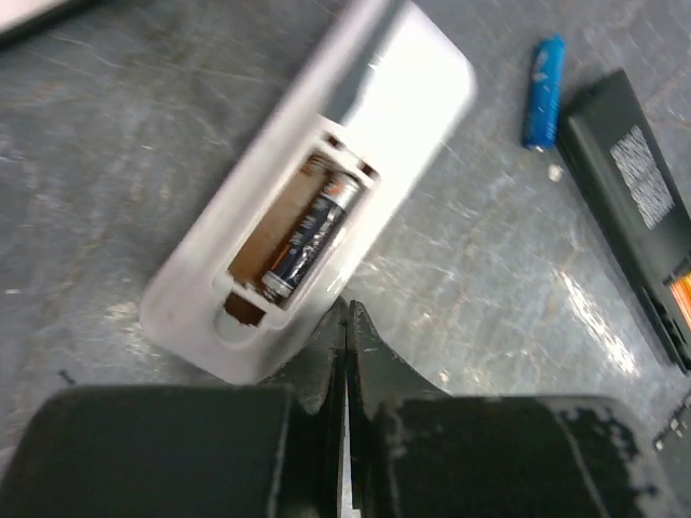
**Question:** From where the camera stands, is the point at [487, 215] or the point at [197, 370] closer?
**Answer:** point at [197, 370]

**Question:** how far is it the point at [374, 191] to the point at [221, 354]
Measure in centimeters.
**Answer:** 6.9

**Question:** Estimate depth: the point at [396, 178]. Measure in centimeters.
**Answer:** 13.5

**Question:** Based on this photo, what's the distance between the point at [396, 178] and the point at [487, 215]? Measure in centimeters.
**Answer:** 5.4

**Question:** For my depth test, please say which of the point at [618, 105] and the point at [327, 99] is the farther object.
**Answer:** point at [618, 105]

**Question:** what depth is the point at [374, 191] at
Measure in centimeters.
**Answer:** 13.2

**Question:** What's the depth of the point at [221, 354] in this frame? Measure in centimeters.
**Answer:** 13.1

